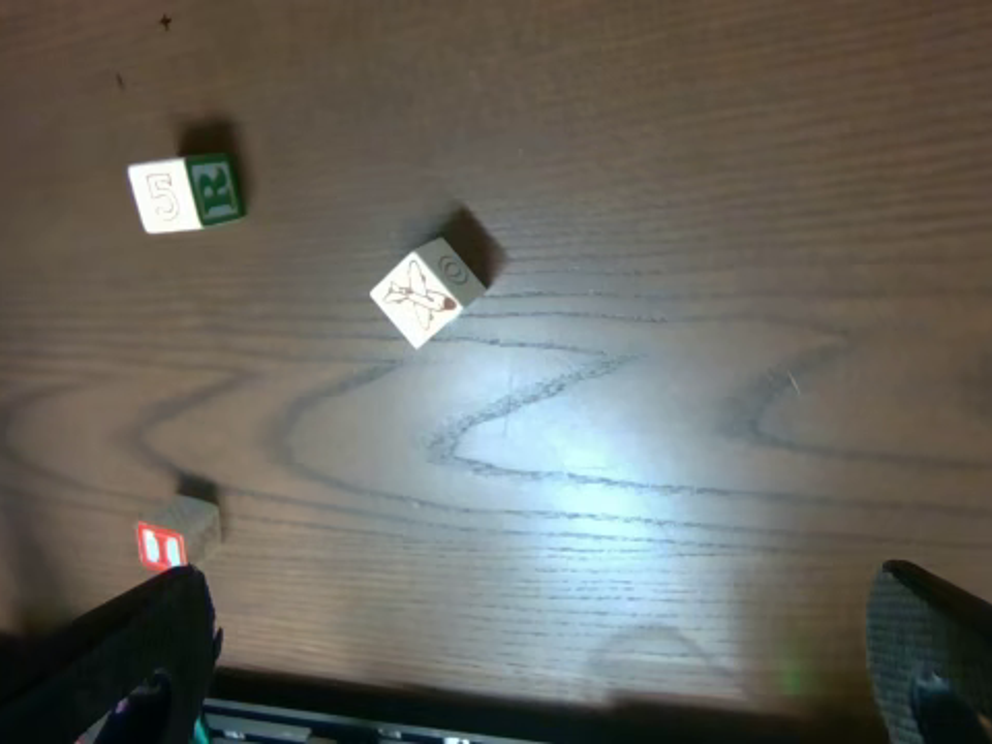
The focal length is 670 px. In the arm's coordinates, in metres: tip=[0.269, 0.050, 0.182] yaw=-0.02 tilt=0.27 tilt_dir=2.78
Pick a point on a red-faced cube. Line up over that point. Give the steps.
Red-faced cube: pixel (178, 534)
Going straight down, the gripper lands at: (652, 299)
Gap right in the image: about -0.238 m
Gap up in the image: about -0.138 m
Image right, in the arm's axes = (cos(yaw), sin(yaw)) = (cos(-0.02), sin(-0.02)) = (1.000, -0.020)
Image up, in the arm's axes = (-sin(yaw), cos(yaw)) = (0.020, 1.000)
Move = gap right * image right + gap up * image up = -0.238 * (1.000, -0.020) + (-0.138) * (0.020, 1.000) = (-0.241, -0.133) m
Goal = tip + move = (0.269, 0.050) + (-0.241, -0.133) = (0.028, -0.083) m
Length of the move = sqrt((-0.241)^2 + (-0.133)^2) = 0.275 m
Lined up already (within 0.02 m)? 0.275 >= 0.02, so no
